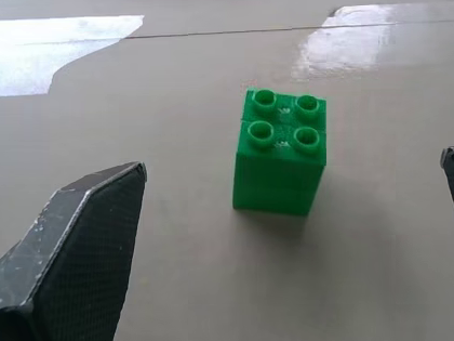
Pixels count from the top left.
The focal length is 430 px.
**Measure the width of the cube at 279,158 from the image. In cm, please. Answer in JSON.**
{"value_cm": 2.9}

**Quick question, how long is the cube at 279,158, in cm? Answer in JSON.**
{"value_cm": 4.4}

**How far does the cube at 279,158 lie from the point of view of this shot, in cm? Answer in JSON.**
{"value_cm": 13.9}

